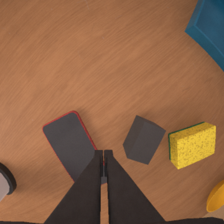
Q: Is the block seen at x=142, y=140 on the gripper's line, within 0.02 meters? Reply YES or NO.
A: NO
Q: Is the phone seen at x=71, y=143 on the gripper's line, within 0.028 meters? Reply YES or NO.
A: NO
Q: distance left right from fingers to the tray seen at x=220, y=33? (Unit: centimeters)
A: right by 26 centimeters
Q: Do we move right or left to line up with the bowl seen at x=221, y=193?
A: right
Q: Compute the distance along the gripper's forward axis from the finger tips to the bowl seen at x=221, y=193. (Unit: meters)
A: 0.09 meters
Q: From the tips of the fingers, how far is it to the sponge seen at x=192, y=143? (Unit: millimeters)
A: 155 millimeters
